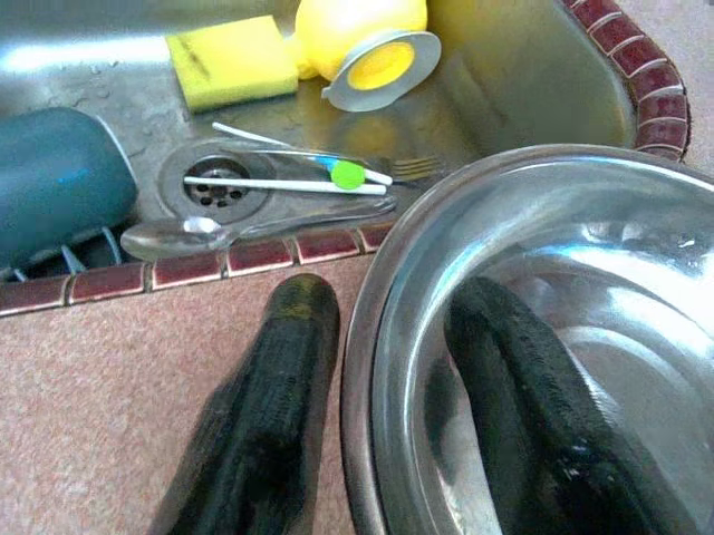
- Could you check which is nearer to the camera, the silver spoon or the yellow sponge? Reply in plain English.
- It's the silver spoon.
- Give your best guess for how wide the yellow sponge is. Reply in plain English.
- 84 millimeters, roughly.
